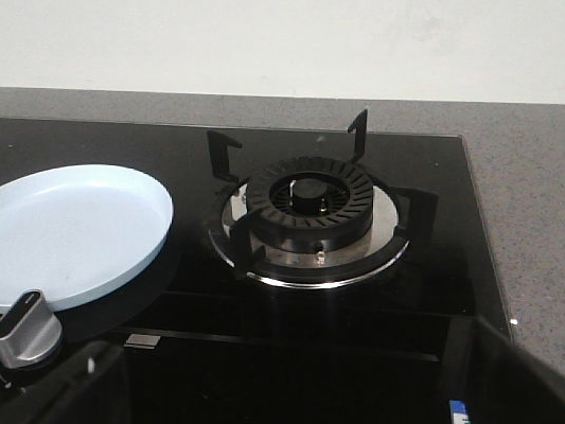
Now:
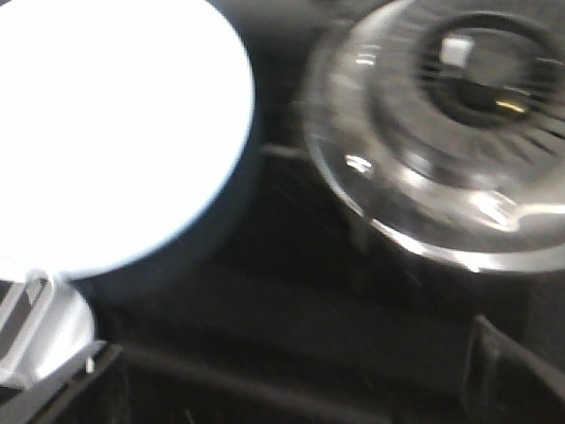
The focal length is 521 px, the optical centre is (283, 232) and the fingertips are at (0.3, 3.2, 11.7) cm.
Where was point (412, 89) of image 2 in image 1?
[269, 202]
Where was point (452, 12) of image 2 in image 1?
[286, 172]
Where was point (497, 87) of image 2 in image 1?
[315, 198]
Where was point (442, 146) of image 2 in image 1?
[286, 224]
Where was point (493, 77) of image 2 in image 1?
[312, 195]
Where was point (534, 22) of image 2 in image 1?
[332, 174]
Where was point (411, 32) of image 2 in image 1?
[265, 179]
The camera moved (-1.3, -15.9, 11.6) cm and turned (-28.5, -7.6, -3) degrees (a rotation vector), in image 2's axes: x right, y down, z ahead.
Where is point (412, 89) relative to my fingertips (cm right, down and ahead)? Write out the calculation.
Match in image 1: (269, 202)
Lens distortion: small
Without the rotation = (269, 202) rotated by (28.5, 7.6, 3) degrees = (353, -91)
Disparity in y = -91 - 89 = -180 px
Pixels from centre = -91 - 232 = -323 px
Depth = (focal length * move down - pixels from centre * move ahead) / disparity = (521 * (-15.9) - (-323) * 11.6) / (-180) = (-8283.9 - (-3746.8)) / (-180) = -4537.1 / (-180) = 25.2 cm
Right of the camera = (x - centre x) * depth / focal length = (412 - 283) * 25.2 / 521 = 6.2 cm
Down from the camera = (y - centre y) * depth / focal length = (89 - 232) * 25.2 / 521 = -6.9 cm
Offset = (right, down, depth) - fingertips = (6.2, -6.9, 25.2) - (0.3, 3.2, 11.7) = (5.9, -10.1, 13.5) cm
Between the fingers? no
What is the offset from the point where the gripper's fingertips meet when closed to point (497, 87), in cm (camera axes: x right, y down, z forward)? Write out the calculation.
Match in image 1: (315, 198)
Lens distortion: small
Without the rotation = (315, 198) rotated by (28.5, 7.6, 3) degrees = (409, -96)
Disparity in y = -96 - 87 = -183 px
Pixels from centre = -96 - 232 = -328 px
Depth = (focal length * move down - pixels from centre * move ahead) / disparity = (521 * (-15.9) - (-328) * 11.6) / (-183) = (-8283.9 - (-3804.8)) / (-183) = -4479.1 / (-183) = 24.5 cm
Right of the camera = (x - centre x) * depth / focal length = (497 - 283) * 24.5 / 521 = 10.1 cm
Down from the camera = (y - centre y) * depth / focal length = (87 - 232) * 24.5 / 521 = -6.8 cm
Offset = (right, down, depth) - fingertips = (10.1, -6.8, 24.5) - (0.3, 3.2, 11.7) = (9.8, -10.0, 12.8) cm
Between the fingers? no
